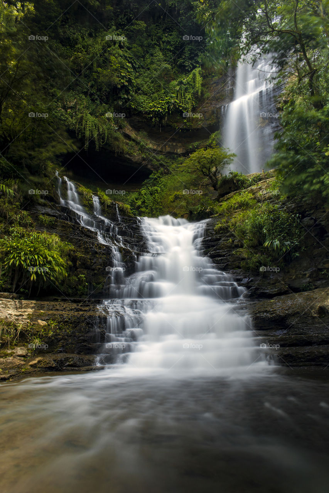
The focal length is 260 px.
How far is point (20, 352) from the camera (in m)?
4.730
